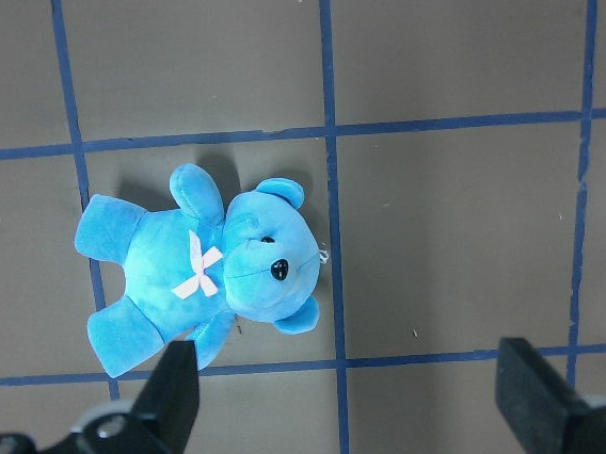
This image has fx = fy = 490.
what depth is the teddy at pixel <212, 268> at
(Unit: m)
0.42
Depth check: which is nearer the camera, the point at <192, 394> or the point at <27, 108>?
point at <192, 394>
the depth at the point at <288, 355>, in m?
0.49
How far does the camera sit from the point at <51, 228>, in m?
0.48
depth of the point at <435, 382>
(Unit: m)
0.50
Report the depth value at the point at <580, 253>. (Unit: m)
0.48
